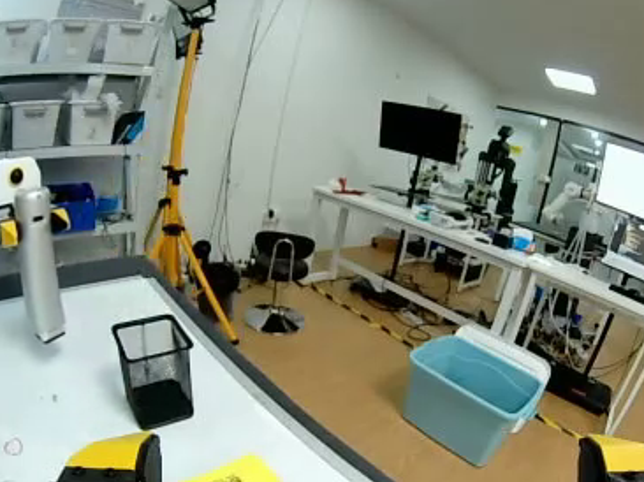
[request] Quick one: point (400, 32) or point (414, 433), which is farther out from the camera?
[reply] point (400, 32)
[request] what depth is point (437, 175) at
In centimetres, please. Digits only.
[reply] 347
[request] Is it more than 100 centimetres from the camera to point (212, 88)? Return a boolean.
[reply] True
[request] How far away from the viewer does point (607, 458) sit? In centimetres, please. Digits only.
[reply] 6
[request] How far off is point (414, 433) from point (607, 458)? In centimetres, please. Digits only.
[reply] 158
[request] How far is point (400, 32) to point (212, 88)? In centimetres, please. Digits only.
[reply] 222
